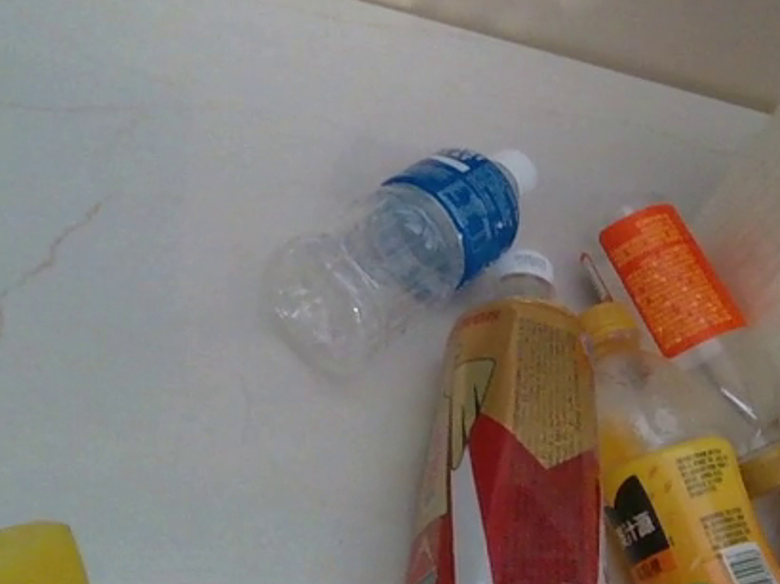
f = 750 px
To make the orange juice bottle at <699, 567>'s bounding box enclose the red-and-gold bottle at <512, 480> as well, do you extend it on the right or left side?
=> left
Should the camera swing right or left to bring the red-and-gold bottle at <512, 480> toward the centre of the view?
=> right
